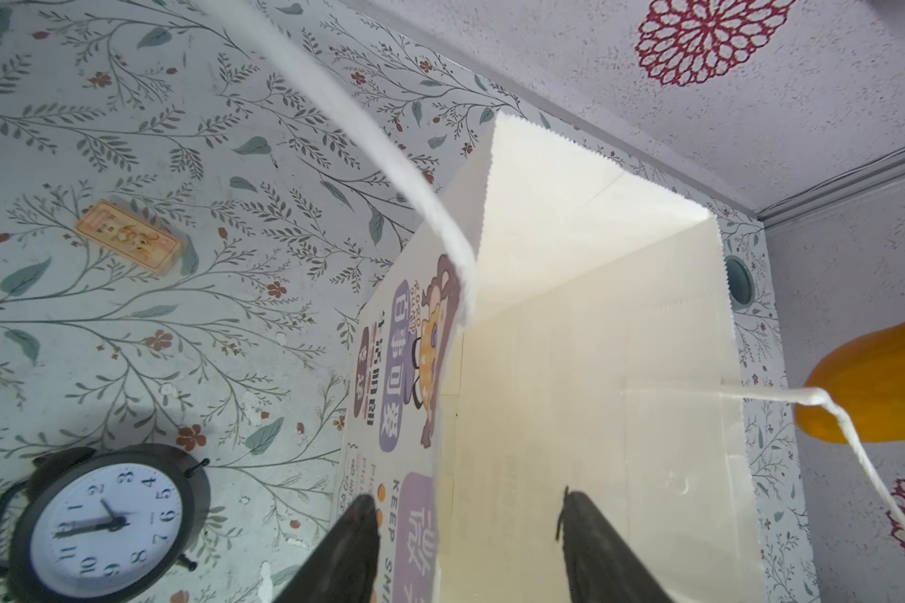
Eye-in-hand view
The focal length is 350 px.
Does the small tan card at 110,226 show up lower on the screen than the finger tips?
No.
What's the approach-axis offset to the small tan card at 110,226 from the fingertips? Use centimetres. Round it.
Roughly 21 centimetres.
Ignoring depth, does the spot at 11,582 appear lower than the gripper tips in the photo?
Yes.
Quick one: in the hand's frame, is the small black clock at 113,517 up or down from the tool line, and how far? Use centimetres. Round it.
You'd move 12 centimetres down.
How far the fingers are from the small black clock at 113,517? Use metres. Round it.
The small black clock at 113,517 is 0.28 metres away.
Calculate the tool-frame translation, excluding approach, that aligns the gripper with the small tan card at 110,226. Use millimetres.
Shift 275 millimetres to the left and 22 millimetres up.
